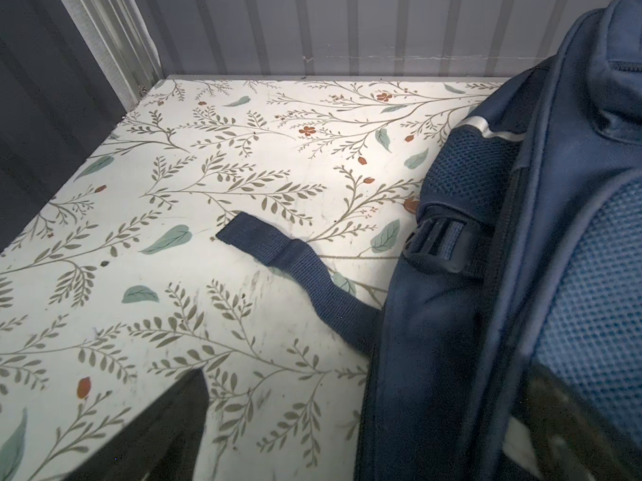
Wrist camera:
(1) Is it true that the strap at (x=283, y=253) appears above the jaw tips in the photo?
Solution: Yes.
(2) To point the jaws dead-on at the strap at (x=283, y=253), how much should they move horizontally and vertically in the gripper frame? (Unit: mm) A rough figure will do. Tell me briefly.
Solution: Move 51 millimetres left and 34 millimetres down.
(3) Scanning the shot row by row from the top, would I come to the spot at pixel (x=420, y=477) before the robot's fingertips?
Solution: No.
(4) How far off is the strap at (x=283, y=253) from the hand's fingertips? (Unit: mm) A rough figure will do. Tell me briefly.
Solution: Distance is 129 millimetres.
